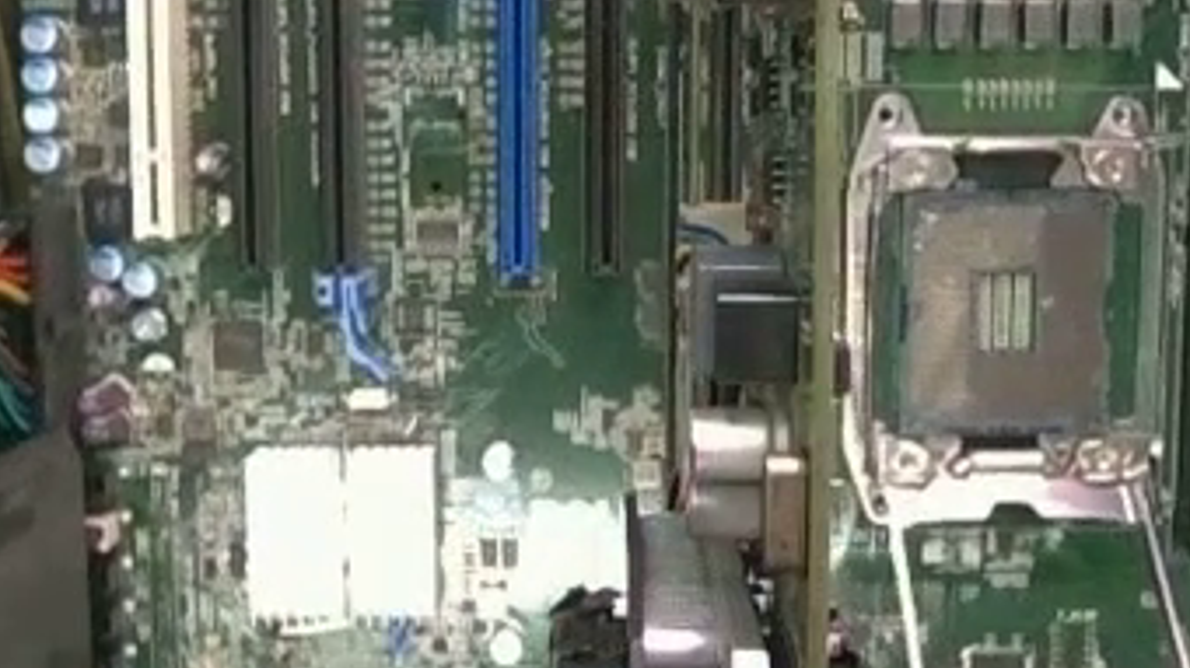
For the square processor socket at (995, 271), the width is 5cm.
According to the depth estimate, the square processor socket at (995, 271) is 33cm from the camera.
